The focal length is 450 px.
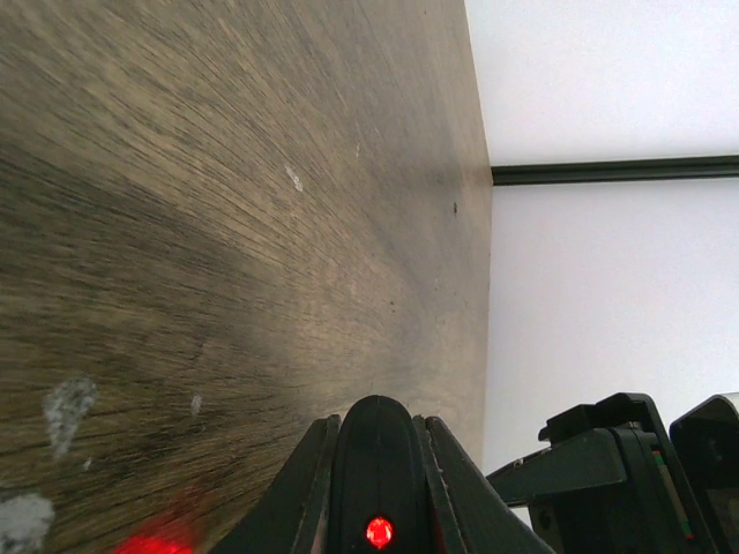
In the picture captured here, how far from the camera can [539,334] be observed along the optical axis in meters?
0.785

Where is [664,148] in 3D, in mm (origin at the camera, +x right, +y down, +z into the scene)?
(485, -222, 748)

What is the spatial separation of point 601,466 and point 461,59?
36.3cm

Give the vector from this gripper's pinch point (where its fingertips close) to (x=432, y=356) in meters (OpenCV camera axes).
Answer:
(0.038, 0.015, 0.202)

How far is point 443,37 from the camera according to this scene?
0.319 m

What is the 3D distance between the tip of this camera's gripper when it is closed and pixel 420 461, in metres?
0.022

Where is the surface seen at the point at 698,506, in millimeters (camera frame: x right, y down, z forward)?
(104, 73, 144)

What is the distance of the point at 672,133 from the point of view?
70.3cm

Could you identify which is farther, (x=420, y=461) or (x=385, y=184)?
(x=385, y=184)

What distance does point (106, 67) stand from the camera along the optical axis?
0.061m

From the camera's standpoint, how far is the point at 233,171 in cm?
9.0

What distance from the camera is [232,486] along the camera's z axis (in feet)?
0.299

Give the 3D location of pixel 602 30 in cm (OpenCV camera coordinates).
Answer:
(25.7, -28.2, 50.4)

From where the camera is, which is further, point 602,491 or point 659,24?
point 659,24

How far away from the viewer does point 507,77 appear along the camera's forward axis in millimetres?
598

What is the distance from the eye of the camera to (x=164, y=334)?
0.073 meters

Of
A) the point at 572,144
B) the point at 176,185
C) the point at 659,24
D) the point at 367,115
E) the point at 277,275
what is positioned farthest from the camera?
the point at 572,144

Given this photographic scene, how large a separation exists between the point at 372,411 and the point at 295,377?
3.9cm

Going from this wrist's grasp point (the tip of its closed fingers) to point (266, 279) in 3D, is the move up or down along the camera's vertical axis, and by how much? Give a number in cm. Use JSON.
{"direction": "up", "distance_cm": 3.5}

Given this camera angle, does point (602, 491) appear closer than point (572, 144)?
Yes

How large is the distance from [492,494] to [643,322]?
2.651 ft

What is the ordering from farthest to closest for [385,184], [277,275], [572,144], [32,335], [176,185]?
[572,144] > [385,184] > [277,275] > [176,185] > [32,335]

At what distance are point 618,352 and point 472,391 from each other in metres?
0.350

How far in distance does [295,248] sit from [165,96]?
5.0cm

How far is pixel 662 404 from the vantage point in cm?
71.4

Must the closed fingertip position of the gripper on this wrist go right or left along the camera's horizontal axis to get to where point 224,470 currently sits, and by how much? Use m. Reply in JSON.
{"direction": "left", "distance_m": 0.030}
